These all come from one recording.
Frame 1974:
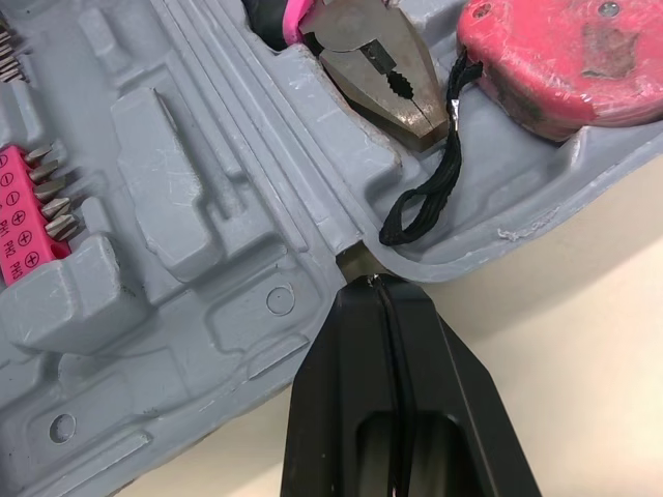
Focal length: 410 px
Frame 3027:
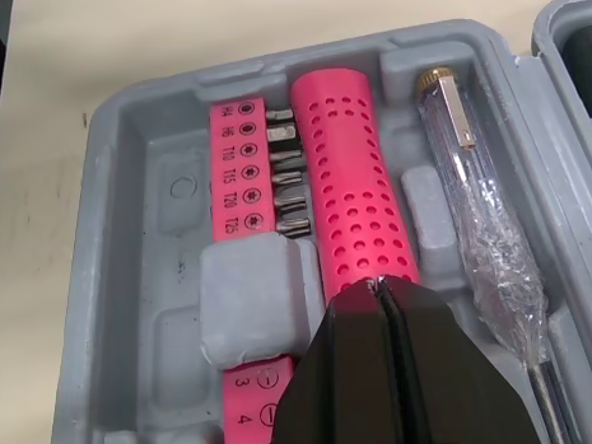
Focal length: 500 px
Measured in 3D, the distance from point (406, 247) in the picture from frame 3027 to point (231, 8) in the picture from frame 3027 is 12.8 centimeters.
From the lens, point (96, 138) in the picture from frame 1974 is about 12.8 centimeters away.
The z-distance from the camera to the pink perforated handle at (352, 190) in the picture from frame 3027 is 12.1 centimeters.
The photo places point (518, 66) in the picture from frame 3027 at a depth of 13.2 centimeters.
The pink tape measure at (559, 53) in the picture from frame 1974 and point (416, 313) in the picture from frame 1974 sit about 7.5 centimeters from each other.
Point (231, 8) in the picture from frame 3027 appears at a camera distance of 19.4 centimeters.
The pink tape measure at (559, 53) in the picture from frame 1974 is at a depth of 9.9 centimeters.
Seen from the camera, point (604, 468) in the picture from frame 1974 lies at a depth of 8.9 centimeters.
